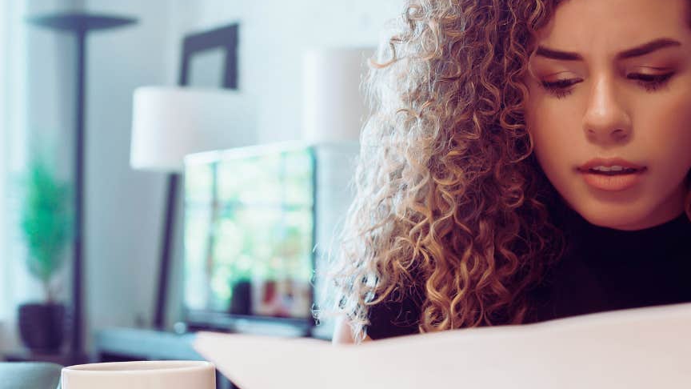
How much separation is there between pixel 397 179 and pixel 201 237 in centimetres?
304

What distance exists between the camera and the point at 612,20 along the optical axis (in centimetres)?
109

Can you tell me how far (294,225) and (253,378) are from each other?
10.4 ft

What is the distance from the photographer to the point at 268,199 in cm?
384

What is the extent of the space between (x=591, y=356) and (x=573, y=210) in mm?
814

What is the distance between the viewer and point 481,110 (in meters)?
1.18

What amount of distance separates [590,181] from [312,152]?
2521 mm

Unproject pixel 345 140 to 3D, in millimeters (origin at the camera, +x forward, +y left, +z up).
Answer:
(3289, -3, 146)

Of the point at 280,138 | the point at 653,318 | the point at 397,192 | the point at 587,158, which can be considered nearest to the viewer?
the point at 653,318

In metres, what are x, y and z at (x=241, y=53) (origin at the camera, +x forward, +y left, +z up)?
(4.85, 0.40, 0.56)

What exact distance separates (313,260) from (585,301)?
256 cm

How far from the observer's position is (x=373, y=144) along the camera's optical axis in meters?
1.36

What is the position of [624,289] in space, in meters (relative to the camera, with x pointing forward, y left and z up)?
(1.16, -0.27, -0.09)

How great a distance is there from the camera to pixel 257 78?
4739 mm

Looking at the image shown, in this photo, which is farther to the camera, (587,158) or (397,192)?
(397,192)

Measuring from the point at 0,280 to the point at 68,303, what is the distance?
0.26 meters

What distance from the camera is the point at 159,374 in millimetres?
764

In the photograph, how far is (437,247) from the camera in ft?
3.80

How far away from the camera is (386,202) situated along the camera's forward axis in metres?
1.25

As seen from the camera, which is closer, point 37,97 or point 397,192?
point 397,192

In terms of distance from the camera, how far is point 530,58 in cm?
111

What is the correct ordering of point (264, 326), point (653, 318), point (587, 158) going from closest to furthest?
point (653, 318) → point (587, 158) → point (264, 326)

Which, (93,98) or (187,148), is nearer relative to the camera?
(187,148)
